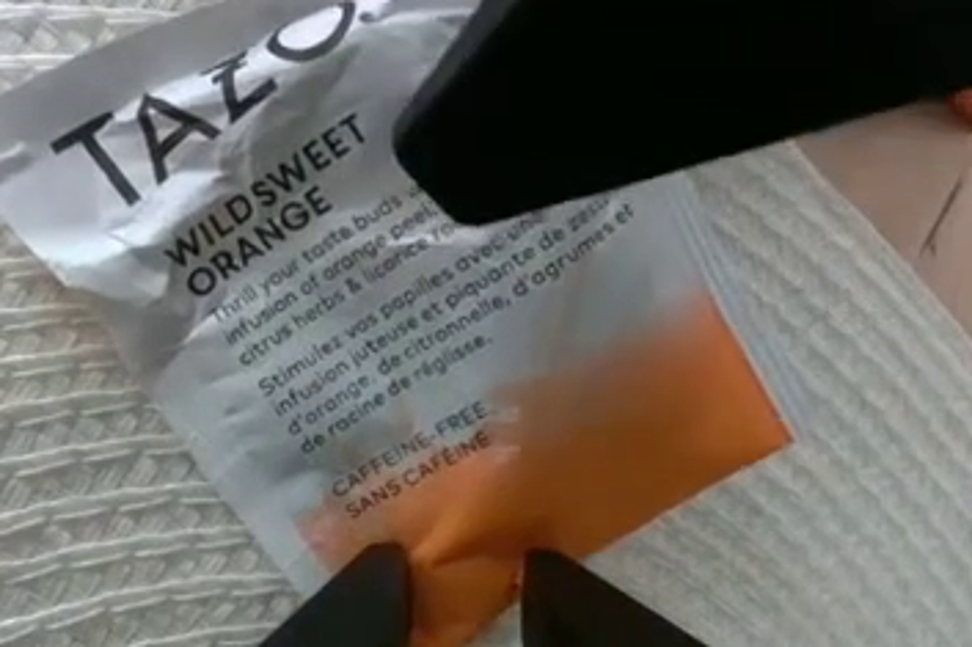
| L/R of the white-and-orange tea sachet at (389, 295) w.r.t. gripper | left |
